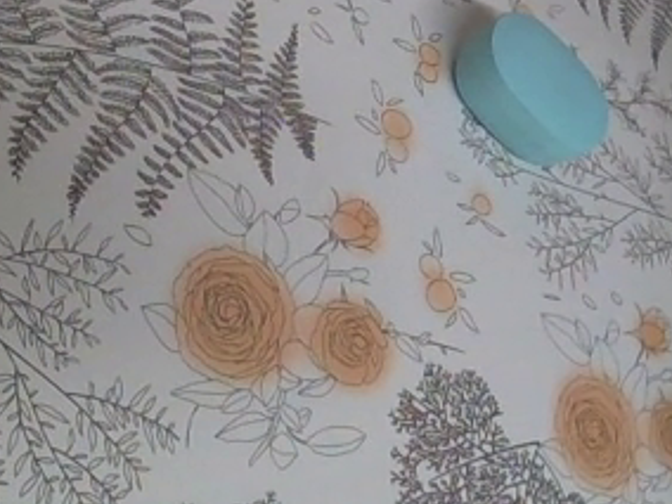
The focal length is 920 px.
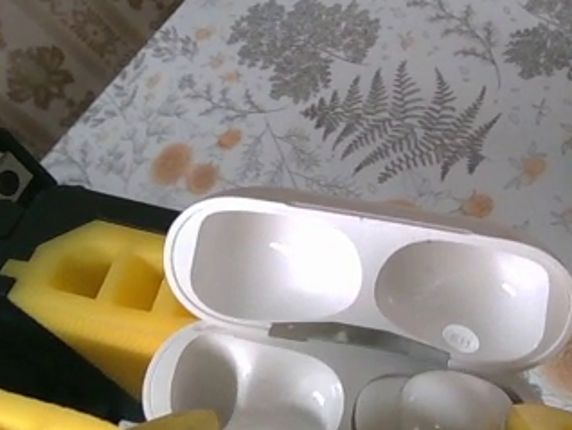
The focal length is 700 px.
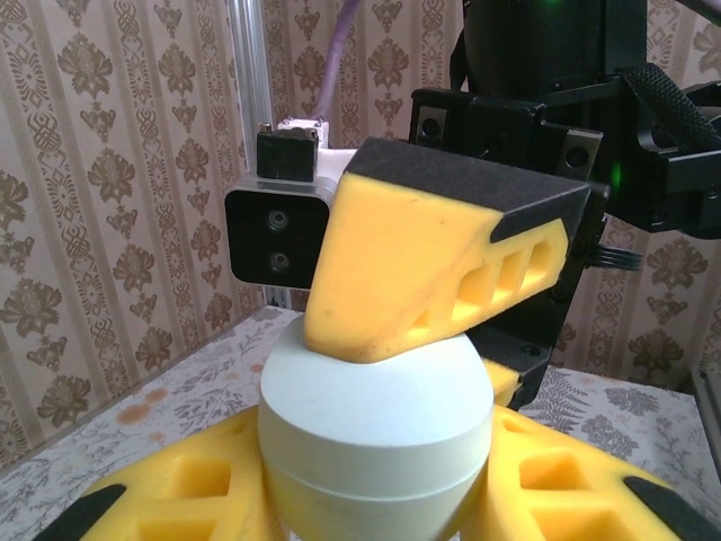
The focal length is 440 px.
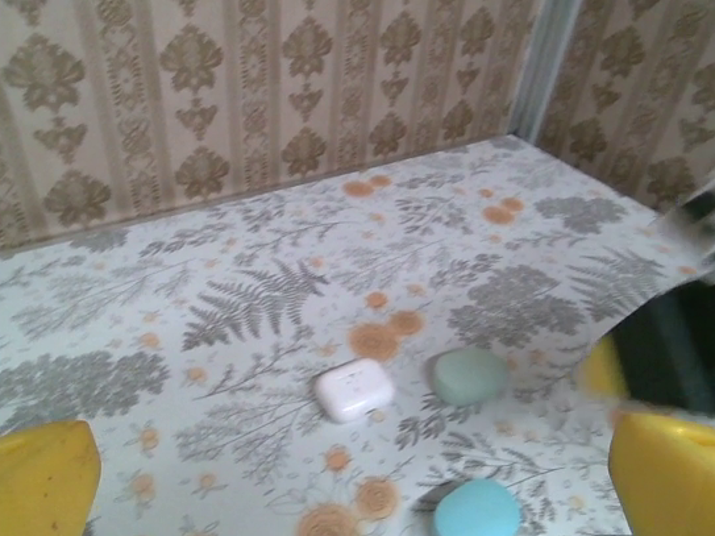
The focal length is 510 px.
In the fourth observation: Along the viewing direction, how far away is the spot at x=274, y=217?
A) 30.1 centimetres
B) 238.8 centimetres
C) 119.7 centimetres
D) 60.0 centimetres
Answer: D
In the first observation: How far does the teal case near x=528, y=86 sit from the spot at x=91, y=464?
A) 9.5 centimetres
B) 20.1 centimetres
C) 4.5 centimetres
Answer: B
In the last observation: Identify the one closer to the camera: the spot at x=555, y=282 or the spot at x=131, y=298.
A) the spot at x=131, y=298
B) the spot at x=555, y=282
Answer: A
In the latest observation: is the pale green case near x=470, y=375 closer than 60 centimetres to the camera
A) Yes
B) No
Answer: A
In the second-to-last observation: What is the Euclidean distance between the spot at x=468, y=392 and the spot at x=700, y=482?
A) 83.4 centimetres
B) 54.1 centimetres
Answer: B
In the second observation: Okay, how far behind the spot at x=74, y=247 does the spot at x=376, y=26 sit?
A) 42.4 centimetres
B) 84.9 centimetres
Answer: A
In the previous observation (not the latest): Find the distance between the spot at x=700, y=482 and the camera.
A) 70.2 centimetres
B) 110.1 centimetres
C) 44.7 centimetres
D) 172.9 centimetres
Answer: C
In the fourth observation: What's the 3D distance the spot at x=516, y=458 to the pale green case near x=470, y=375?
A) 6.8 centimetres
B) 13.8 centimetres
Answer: A
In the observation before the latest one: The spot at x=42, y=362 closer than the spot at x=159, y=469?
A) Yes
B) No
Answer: B
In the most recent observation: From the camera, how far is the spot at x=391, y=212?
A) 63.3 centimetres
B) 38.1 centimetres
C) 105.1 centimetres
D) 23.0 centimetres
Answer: A
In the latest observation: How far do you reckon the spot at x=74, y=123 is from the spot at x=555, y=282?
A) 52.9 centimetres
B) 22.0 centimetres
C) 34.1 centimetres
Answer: A
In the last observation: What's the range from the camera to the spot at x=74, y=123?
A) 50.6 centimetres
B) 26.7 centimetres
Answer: A
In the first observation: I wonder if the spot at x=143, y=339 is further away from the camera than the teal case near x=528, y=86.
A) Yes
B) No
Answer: B
